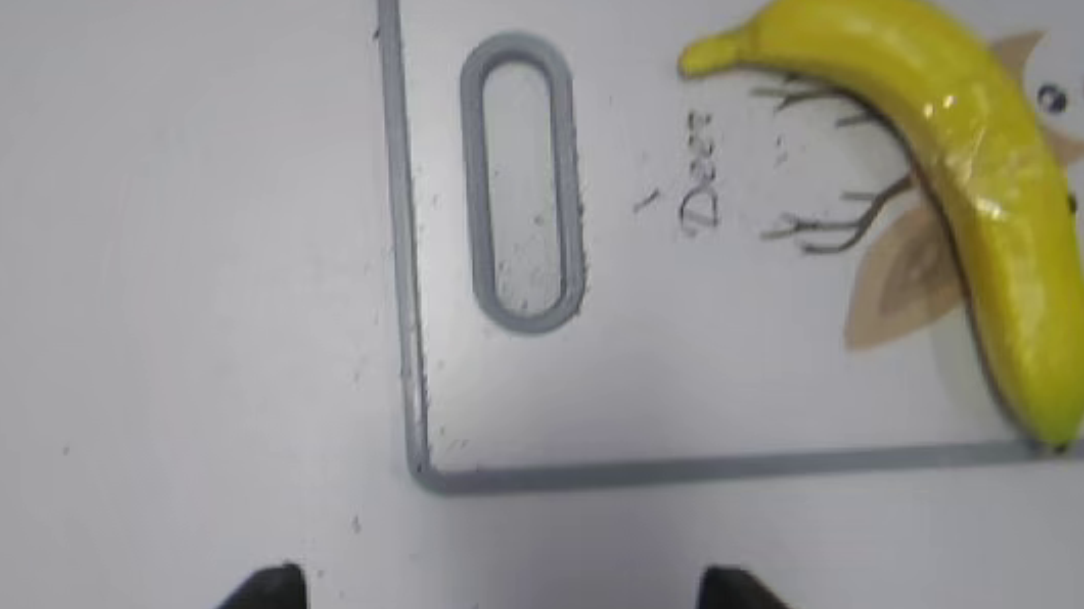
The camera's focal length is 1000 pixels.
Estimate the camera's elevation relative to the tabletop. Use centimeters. 36.3 centimetres
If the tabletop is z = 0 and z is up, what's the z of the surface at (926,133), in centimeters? 3.1 centimetres
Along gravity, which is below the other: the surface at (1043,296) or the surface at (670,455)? the surface at (670,455)
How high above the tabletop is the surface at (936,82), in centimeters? 3.8 centimetres
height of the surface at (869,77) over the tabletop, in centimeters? 3.1 centimetres
